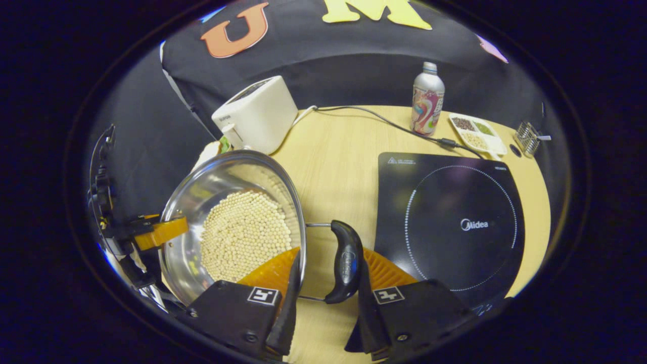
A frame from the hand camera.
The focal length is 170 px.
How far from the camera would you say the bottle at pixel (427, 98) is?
Maybe 238mm.
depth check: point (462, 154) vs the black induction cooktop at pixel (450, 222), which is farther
I'd go with point (462, 154).
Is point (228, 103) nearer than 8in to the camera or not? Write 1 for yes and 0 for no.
0
